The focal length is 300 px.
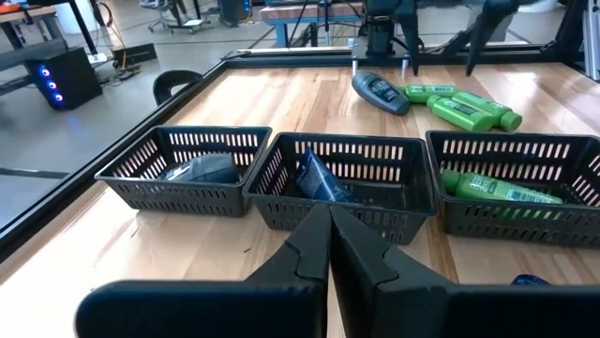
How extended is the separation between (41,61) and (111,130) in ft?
3.68

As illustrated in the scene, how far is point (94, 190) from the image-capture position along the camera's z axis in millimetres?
373

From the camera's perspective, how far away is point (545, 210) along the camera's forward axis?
0.748 ft

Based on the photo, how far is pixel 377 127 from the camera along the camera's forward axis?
0.46m

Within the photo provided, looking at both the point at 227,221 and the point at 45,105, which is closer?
the point at 227,221

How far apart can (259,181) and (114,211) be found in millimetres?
179

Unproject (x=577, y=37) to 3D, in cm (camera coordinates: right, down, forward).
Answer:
(54.2, -26.5, 59.1)

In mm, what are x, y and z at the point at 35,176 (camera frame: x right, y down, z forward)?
(-2009, 36, 2260)

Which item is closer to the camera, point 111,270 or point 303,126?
point 111,270

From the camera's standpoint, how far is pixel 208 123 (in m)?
0.51

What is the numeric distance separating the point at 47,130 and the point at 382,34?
346.7cm

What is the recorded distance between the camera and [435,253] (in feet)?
0.85

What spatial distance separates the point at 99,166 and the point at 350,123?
354 mm

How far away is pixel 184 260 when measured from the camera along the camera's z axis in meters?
0.28

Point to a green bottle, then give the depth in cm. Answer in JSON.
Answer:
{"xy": [502, 189], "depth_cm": 27.8}

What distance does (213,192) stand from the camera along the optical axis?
28.9 centimetres

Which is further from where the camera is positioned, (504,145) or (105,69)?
(105,69)

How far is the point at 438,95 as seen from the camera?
48.2cm
